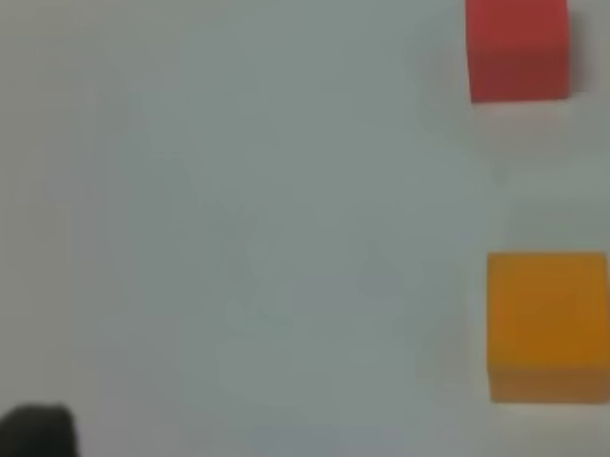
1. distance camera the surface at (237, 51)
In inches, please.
18.1
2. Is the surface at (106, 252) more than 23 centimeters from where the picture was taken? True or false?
true
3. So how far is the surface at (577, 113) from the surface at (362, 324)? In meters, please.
0.124
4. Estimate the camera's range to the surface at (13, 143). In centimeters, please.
45.4
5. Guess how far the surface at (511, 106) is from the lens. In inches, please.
16.6
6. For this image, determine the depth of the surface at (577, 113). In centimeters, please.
41.3
